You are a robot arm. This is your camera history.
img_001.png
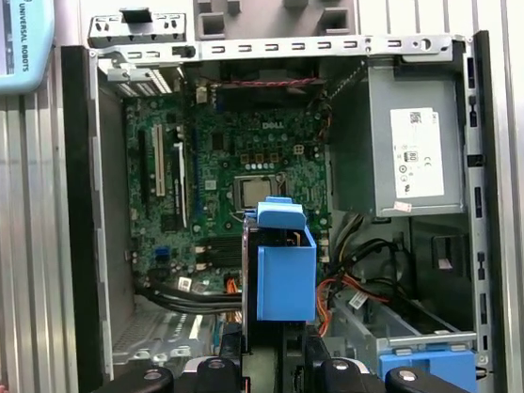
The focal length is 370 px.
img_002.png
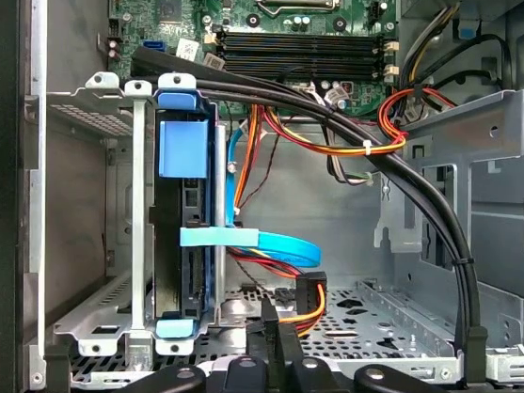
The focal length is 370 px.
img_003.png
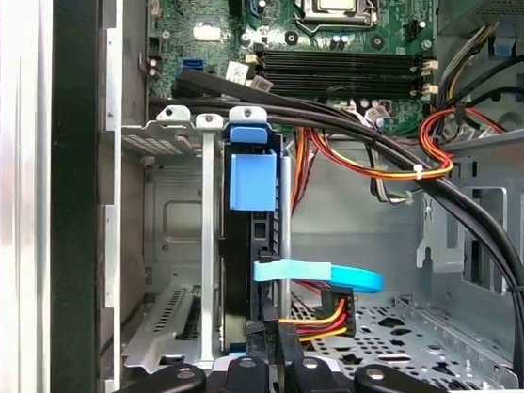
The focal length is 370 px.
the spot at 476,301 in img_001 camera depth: 32 cm
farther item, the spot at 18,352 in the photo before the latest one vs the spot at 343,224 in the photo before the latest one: The spot at 343,224 in the photo before the latest one
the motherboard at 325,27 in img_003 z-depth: 32 cm
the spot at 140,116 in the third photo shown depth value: 28 cm
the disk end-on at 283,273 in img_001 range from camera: 12 cm
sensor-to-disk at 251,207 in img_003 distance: 17 cm
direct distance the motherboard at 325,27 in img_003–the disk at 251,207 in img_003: 22 cm
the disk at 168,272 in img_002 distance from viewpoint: 18 cm
